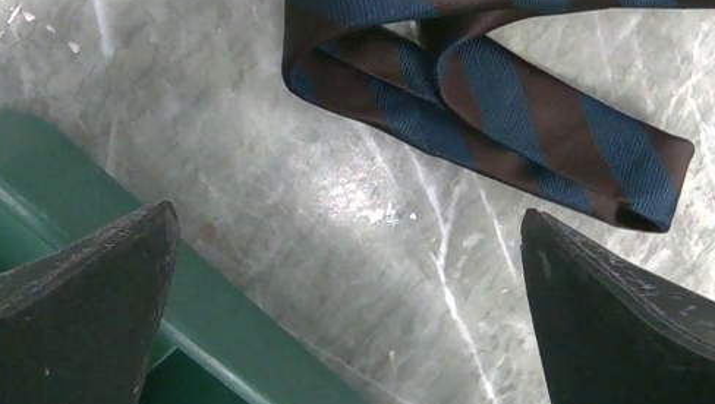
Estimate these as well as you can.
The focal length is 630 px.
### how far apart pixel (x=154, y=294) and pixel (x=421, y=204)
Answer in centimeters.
14cm

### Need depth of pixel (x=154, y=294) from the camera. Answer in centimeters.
14cm

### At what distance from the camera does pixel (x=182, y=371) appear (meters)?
0.22m

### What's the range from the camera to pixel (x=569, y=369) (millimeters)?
115mm

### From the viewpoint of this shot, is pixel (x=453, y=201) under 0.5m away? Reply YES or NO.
YES

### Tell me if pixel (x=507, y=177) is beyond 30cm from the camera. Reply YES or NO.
NO

